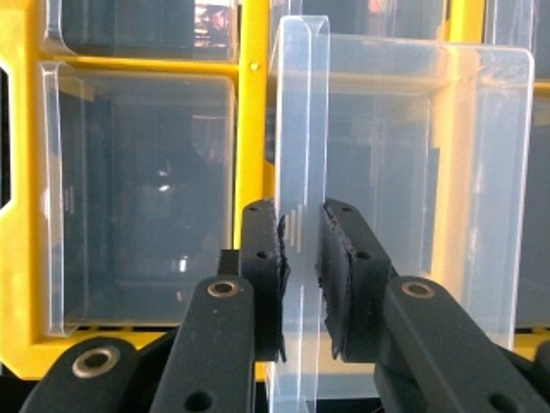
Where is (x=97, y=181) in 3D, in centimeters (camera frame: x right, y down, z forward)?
(-8.2, -1.1, 16.9)

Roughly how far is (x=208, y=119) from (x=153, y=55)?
0.118 feet

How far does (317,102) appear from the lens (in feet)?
0.28

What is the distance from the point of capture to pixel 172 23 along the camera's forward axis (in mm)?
162

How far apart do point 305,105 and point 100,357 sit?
6.6 cm

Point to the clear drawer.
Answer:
(399,172)

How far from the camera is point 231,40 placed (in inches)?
6.49

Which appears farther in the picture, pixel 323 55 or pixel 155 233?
pixel 155 233

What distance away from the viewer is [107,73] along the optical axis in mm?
160

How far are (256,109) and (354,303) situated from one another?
10.7 centimetres

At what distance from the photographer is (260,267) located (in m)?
0.08

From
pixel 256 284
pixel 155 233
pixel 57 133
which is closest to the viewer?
pixel 256 284

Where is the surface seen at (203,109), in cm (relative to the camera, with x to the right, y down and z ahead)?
(-3.3, -4.4, 16.9)

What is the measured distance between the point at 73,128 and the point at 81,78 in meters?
0.02

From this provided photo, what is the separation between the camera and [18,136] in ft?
0.48

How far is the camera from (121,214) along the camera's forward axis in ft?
0.57

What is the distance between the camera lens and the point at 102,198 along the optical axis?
0.559 ft

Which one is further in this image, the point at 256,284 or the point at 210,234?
the point at 210,234
